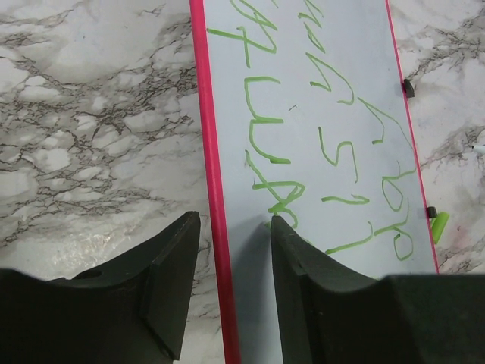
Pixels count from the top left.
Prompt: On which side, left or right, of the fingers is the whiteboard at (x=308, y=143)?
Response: right

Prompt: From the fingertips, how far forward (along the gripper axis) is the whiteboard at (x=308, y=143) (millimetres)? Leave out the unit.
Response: 63

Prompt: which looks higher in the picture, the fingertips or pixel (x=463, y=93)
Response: pixel (x=463, y=93)

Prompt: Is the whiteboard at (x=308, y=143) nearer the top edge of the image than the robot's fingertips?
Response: yes

